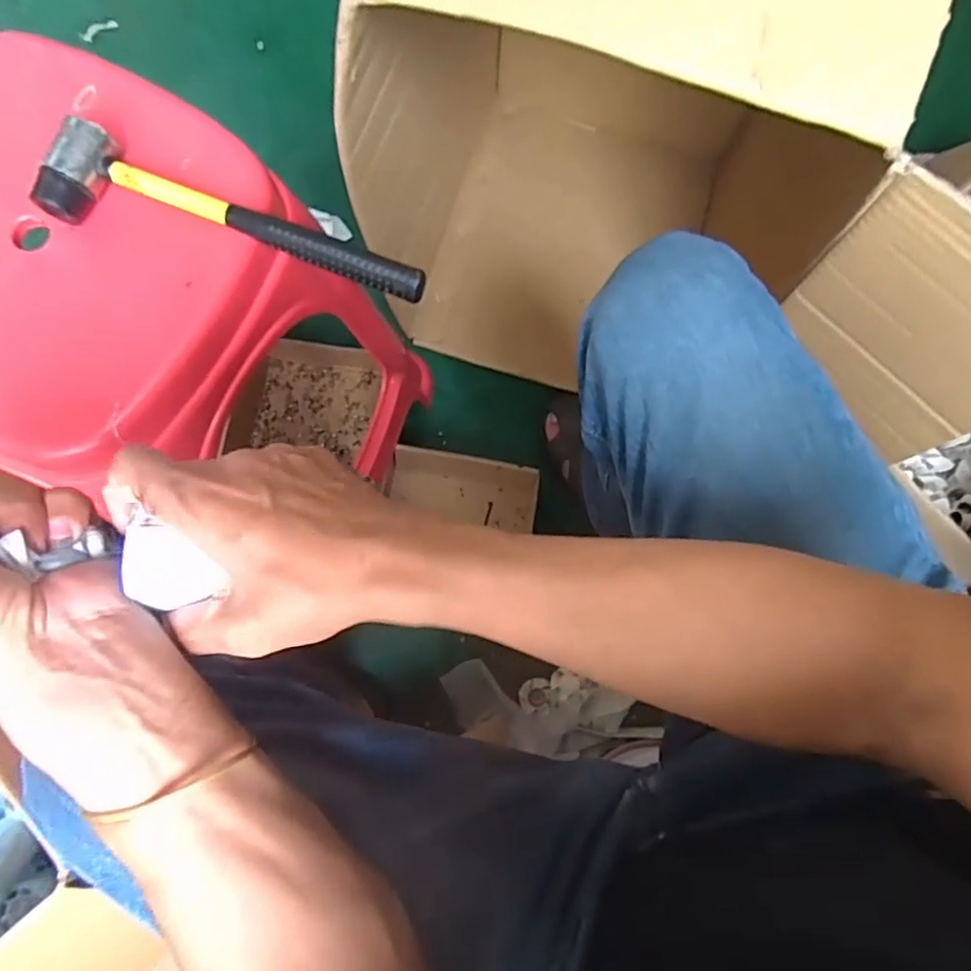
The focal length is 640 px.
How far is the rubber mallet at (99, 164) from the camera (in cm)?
40.6
